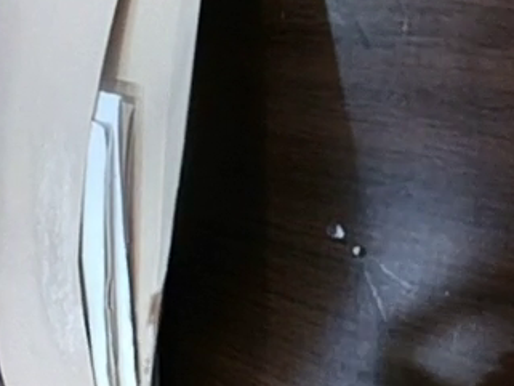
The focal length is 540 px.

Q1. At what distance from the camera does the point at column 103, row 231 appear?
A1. Approximately 0.145m.

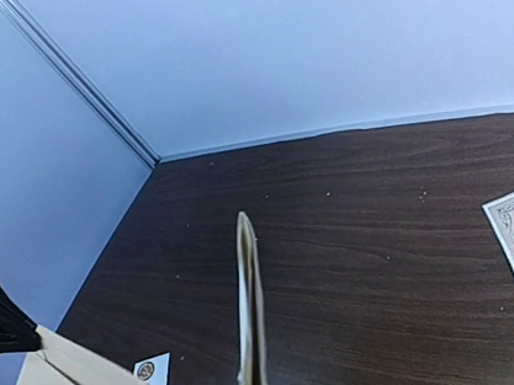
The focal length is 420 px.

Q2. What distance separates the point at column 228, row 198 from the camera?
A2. About 0.714m.

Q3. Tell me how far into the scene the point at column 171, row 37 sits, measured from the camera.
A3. Roughly 0.693m.

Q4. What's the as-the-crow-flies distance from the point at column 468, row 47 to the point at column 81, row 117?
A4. About 0.787m apart.

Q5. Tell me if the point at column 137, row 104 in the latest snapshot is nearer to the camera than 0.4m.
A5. No.

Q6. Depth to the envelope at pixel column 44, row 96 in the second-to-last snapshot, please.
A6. I'd estimate 0.155m.

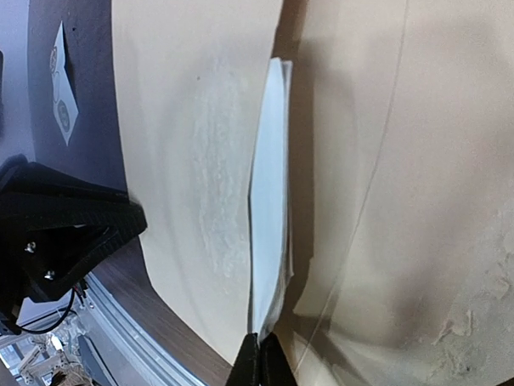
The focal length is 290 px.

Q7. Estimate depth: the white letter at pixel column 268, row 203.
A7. It's about 0.088m away.

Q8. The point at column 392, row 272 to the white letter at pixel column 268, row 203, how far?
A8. About 0.042m, straight-line.

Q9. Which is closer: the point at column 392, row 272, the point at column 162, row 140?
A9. the point at column 392, row 272

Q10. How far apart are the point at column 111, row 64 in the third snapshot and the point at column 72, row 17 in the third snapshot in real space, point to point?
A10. Close to 0.116m.

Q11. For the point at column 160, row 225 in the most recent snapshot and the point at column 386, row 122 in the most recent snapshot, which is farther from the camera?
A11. That's the point at column 160, row 225 in the most recent snapshot.

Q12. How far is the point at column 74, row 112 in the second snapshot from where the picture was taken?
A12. Maybe 0.871m.

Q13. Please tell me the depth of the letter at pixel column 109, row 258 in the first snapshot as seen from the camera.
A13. It's about 0.145m away.

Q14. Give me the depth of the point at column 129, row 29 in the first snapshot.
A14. Estimated at 0.128m.

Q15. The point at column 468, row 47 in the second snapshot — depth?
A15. Around 0.496m.

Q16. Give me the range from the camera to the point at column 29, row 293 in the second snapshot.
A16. It's about 0.746m away.

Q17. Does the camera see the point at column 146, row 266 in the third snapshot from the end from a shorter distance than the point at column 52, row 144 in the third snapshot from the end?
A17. Yes.

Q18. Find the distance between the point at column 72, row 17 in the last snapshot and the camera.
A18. Somewhere near 0.185m.

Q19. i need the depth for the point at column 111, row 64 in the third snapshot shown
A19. I'd estimate 0.146m.

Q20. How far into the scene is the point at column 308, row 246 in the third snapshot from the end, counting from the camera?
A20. It's about 0.111m away.

